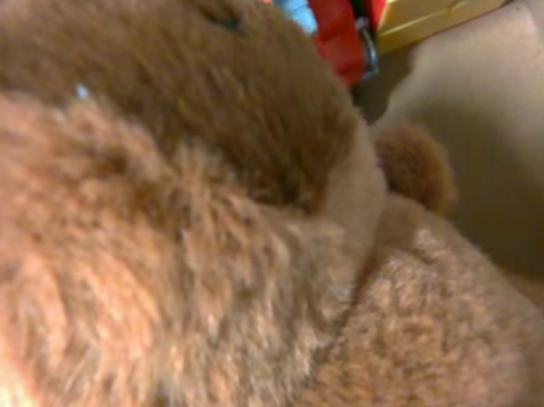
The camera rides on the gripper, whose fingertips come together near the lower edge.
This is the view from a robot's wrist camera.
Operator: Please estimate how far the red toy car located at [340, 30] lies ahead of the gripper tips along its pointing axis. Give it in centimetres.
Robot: 7.0 cm
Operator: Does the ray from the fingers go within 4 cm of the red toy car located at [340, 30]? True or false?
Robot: false
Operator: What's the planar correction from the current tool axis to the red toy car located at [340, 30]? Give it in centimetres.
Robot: right 2.1 cm and up 7.3 cm
